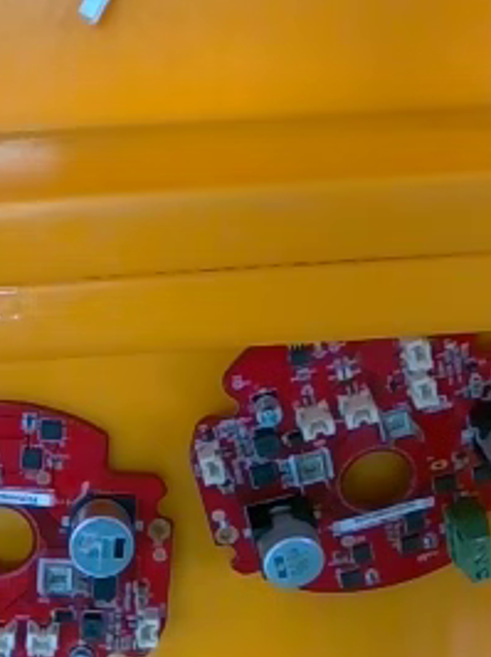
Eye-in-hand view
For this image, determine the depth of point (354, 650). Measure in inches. 11.1 inches
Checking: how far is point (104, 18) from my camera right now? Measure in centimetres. 22.2 centimetres
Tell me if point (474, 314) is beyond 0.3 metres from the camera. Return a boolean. false
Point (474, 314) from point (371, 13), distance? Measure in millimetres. 84 millimetres
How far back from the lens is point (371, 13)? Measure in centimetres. 22.9 centimetres
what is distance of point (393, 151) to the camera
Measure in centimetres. 19.9 centimetres
